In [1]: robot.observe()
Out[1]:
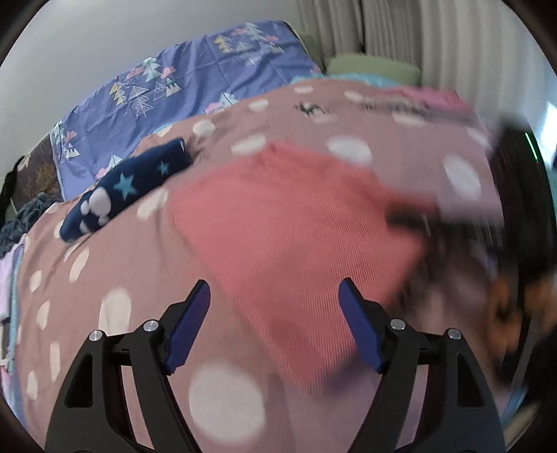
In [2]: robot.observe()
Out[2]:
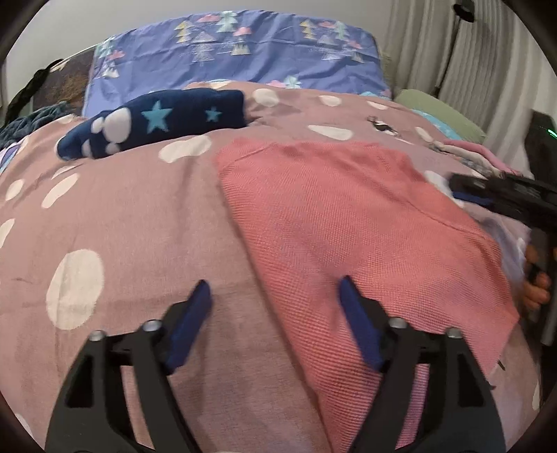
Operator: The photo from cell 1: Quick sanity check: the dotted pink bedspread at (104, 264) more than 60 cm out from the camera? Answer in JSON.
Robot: {"result": false}
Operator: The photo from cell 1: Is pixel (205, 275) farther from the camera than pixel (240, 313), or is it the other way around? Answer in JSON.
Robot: {"result": "pixel (205, 275)"}
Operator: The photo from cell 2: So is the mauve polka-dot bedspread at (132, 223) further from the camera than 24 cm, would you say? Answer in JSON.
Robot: {"result": false}
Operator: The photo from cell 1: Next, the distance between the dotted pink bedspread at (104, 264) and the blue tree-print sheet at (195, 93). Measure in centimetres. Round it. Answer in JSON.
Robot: {"result_cm": 89}
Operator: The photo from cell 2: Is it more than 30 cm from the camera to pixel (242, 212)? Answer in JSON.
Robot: {"result": false}
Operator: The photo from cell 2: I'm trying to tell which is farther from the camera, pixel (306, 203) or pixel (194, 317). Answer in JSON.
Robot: {"result": "pixel (306, 203)"}
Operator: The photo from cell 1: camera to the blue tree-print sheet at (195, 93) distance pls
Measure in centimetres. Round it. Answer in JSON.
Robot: {"result_cm": 82}
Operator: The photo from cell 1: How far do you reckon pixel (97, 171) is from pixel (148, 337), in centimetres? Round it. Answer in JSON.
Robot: {"result_cm": 103}
